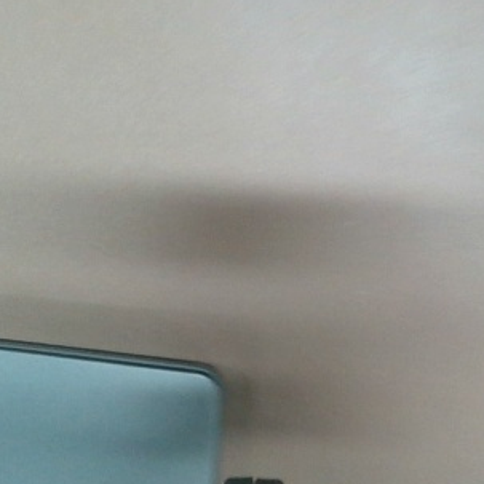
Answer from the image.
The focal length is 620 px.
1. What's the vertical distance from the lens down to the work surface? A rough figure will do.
263 mm.
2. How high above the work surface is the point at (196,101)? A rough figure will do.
0 mm.
